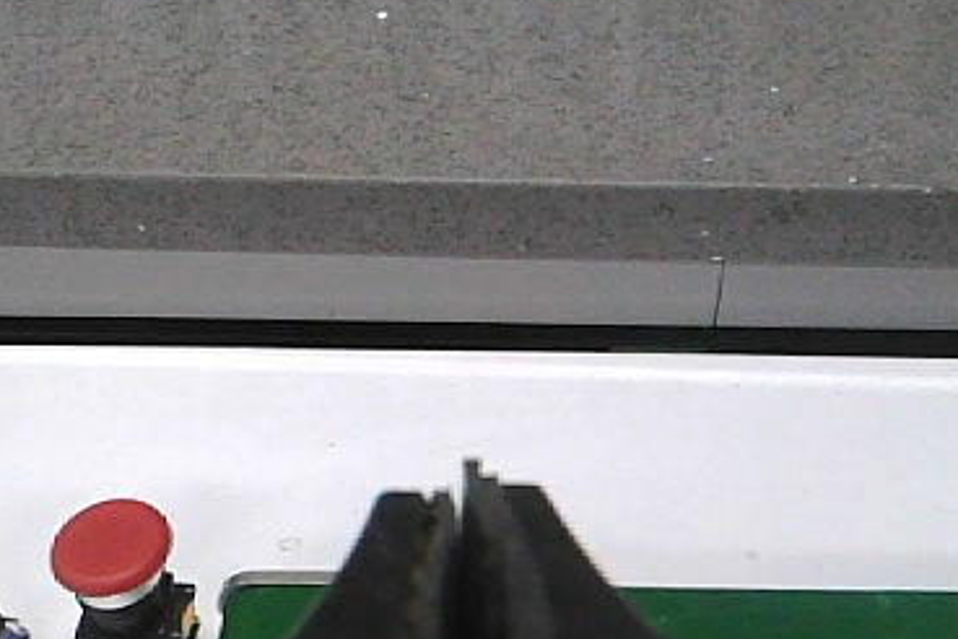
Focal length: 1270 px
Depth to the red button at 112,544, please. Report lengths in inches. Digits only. 16.4
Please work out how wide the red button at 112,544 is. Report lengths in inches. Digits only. 1.5
